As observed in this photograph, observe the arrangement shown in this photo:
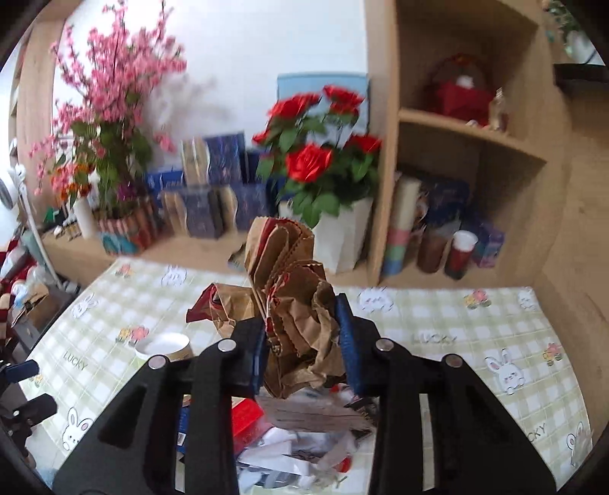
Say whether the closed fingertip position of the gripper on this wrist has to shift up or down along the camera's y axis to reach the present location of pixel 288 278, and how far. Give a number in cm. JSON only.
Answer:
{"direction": "up", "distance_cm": 2.0}

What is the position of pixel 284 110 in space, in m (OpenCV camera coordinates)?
(-0.035, -0.224, 0.348)

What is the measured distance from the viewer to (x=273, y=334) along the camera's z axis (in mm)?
99

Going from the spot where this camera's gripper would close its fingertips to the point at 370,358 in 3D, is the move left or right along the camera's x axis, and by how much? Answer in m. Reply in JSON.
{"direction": "right", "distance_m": 0.021}

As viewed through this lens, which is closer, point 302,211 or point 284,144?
point 284,144

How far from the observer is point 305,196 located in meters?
0.41

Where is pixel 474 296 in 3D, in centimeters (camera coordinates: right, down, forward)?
(38.3, 11.8, 42.3)

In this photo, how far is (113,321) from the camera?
1.178ft

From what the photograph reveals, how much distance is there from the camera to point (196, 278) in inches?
19.86

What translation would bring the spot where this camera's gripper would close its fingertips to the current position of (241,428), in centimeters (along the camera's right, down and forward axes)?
(-5.8, 12.9, 2.8)

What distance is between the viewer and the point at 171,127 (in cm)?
76.6

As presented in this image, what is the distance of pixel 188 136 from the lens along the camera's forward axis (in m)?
0.78

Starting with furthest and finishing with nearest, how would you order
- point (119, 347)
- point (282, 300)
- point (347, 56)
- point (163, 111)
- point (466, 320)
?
1. point (163, 111)
2. point (347, 56)
3. point (466, 320)
4. point (119, 347)
5. point (282, 300)

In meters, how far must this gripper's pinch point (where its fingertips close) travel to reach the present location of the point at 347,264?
0.44

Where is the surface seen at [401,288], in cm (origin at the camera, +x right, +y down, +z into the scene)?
(22.3, 10.1, 50.6)

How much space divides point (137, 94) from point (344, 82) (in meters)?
0.80

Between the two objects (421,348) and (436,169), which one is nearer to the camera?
(421,348)

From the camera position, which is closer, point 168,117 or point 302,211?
point 302,211

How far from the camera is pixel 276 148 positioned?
42.8 centimetres

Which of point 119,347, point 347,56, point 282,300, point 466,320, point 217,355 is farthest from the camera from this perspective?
point 347,56

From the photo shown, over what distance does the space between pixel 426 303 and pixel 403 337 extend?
10.9cm

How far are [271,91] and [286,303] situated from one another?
30.79 inches

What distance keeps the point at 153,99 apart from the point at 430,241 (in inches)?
45.57

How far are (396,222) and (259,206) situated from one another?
411 millimetres

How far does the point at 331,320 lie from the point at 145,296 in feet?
1.70

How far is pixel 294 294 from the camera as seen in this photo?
4.24 inches

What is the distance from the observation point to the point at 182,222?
0.72 m
